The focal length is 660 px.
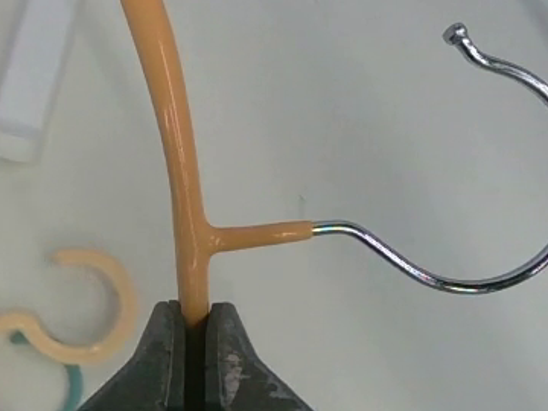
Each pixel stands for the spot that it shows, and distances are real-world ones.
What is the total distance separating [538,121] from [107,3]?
35.1 centimetres

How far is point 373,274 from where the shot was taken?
450mm

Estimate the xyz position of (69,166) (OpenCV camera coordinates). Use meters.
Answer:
(-0.126, -0.024, 0.395)

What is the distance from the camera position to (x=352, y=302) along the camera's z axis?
0.436m

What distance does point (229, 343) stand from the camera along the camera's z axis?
0.111 m

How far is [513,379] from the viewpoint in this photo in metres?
0.464

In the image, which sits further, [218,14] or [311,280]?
[218,14]

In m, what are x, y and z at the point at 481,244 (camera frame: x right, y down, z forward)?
(0.149, 0.029, 0.493)

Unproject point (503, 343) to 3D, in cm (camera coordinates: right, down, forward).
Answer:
(15.8, 9.6, 47.0)

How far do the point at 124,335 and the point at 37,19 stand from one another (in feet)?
0.668

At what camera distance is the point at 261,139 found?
0.452m

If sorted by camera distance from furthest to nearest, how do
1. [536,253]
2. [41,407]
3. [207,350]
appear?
[536,253] → [41,407] → [207,350]

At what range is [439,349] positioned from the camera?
449 mm

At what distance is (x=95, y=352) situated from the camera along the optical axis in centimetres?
35.7

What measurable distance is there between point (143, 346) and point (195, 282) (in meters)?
0.031

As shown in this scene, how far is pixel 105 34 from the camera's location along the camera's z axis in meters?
0.435

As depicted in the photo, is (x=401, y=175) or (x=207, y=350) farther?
(x=401, y=175)

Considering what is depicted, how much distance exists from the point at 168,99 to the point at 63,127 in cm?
29.1

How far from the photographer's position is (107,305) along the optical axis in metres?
0.375

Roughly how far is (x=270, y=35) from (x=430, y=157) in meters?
0.148

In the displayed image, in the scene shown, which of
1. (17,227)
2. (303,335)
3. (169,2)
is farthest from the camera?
(169,2)

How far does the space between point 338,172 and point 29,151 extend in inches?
8.26
